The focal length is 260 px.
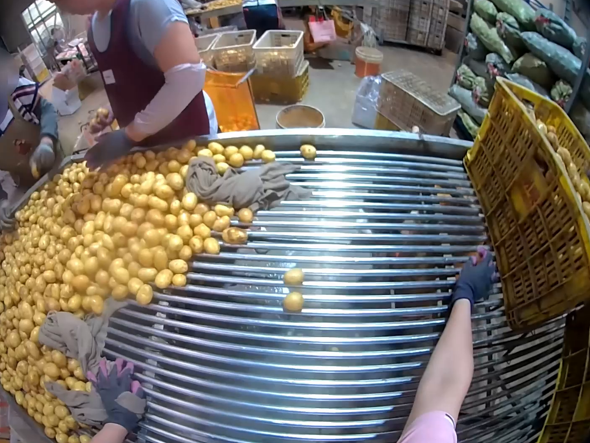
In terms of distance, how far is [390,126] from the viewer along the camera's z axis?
5.818 feet

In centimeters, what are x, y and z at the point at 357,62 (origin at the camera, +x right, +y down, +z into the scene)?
(75.8, -174.1, 241.8)

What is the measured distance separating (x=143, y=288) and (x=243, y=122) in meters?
1.341

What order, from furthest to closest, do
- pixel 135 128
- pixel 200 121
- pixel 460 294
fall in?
pixel 200 121 > pixel 135 128 > pixel 460 294

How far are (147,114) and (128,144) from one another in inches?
4.61

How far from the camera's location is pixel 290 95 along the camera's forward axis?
2114 mm

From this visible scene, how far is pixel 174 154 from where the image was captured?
2.078ft

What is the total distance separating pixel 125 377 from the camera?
14.70 inches

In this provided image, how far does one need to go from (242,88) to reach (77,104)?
3.053 metres

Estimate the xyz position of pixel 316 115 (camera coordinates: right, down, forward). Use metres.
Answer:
(0.158, -0.684, 1.585)

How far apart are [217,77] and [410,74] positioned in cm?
133.2

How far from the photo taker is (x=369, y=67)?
2.343 metres

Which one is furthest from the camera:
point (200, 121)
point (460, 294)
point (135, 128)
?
point (200, 121)

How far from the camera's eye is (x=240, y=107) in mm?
1393

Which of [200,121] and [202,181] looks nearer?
[202,181]

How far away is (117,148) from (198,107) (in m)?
0.273

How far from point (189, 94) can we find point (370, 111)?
1649 mm

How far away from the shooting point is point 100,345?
42.5cm

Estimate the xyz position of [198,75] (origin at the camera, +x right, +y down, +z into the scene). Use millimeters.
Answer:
(-225, -361, 529)

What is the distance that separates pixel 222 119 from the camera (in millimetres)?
1511

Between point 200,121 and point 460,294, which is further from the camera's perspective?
point 200,121

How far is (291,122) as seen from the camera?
60.66 inches
